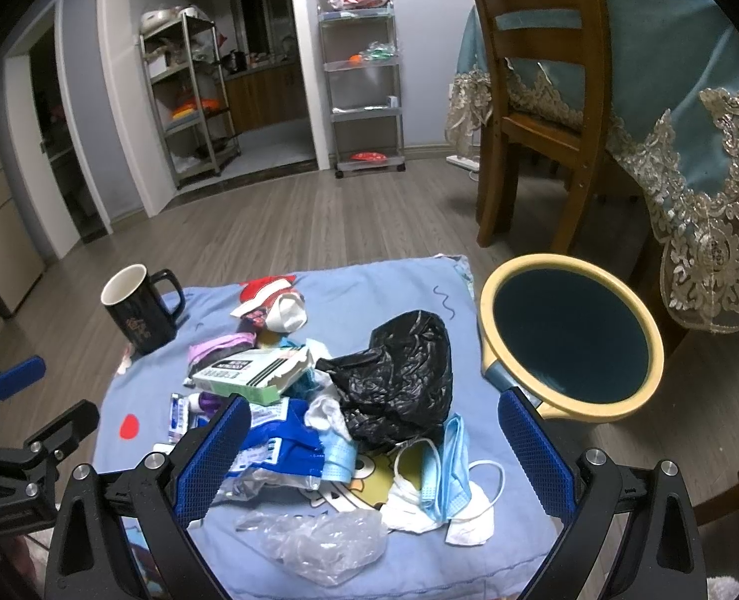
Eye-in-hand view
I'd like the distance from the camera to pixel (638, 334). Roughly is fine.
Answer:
It's roughly 30cm from the lens.
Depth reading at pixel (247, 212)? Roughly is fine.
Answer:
Roughly 126cm from the viewpoint.
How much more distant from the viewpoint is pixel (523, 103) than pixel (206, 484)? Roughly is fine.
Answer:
Roughly 50cm farther from the camera.
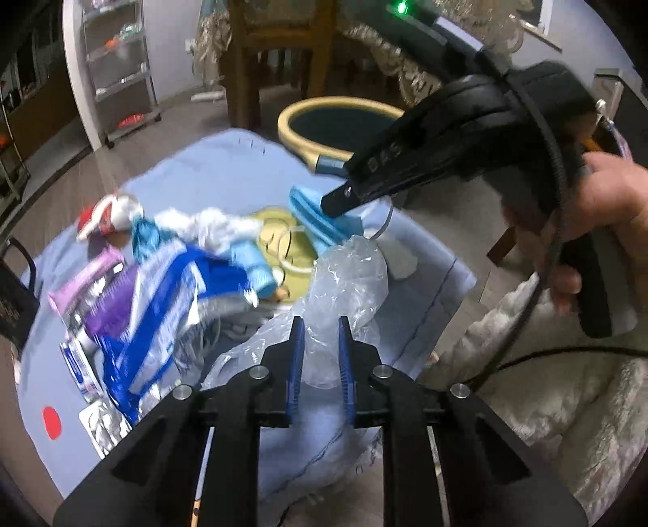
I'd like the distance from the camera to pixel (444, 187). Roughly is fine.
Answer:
It's roughly 72cm from the lens.
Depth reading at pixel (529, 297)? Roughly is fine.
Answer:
Roughly 20cm from the viewpoint.
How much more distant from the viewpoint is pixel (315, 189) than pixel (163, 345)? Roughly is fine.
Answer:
Roughly 13cm farther from the camera.
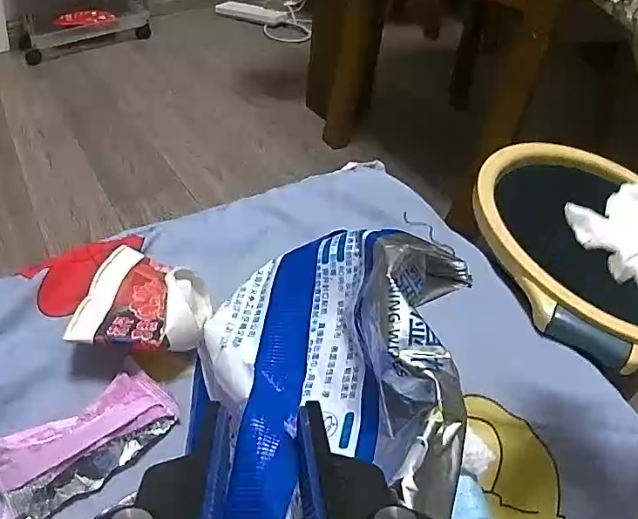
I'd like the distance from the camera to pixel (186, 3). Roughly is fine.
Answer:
It's roughly 150cm from the lens.
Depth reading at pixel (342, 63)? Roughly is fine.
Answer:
Roughly 89cm from the viewpoint.
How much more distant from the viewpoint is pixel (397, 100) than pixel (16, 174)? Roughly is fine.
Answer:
Roughly 33cm farther from the camera.
